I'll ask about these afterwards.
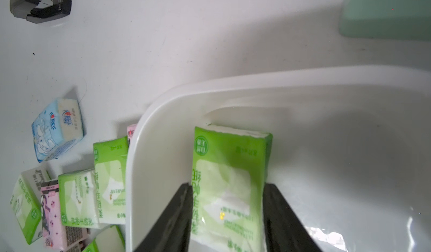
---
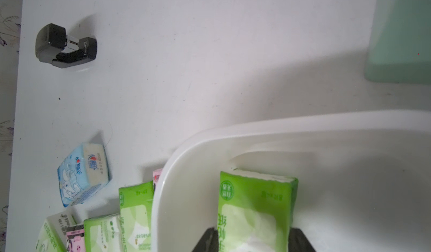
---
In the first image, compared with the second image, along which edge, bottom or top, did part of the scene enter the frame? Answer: bottom
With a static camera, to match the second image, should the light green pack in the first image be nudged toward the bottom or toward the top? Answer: toward the bottom
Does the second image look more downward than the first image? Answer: no
